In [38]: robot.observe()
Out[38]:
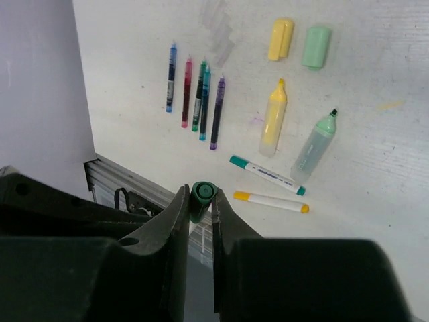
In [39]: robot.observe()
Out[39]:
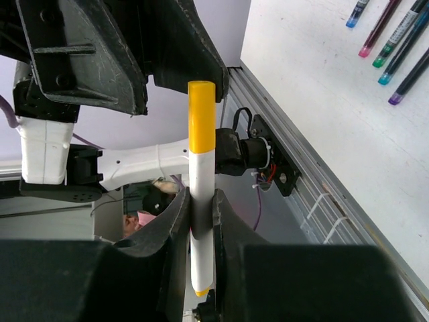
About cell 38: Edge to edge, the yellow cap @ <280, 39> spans 2.4cm.
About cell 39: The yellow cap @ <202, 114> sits 11.2cm from the camera.
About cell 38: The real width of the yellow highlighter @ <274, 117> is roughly 2.3cm.
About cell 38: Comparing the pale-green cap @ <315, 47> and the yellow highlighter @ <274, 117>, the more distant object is the yellow highlighter.
